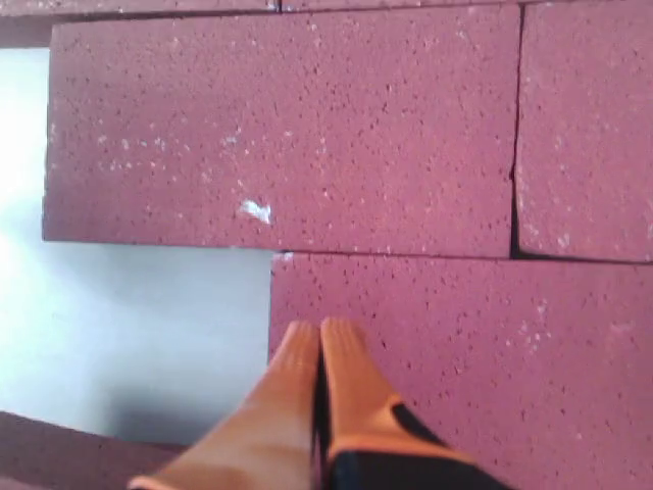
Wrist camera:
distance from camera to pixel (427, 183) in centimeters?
23.6
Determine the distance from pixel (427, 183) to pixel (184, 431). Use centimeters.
20.8
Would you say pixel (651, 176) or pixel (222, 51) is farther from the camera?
pixel (222, 51)
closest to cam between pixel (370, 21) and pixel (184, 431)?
pixel (370, 21)
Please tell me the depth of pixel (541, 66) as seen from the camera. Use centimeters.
22.6
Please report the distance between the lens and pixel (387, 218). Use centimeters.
23.9
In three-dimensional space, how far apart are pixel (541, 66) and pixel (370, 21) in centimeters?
8.0
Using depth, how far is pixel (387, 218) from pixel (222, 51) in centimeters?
11.8
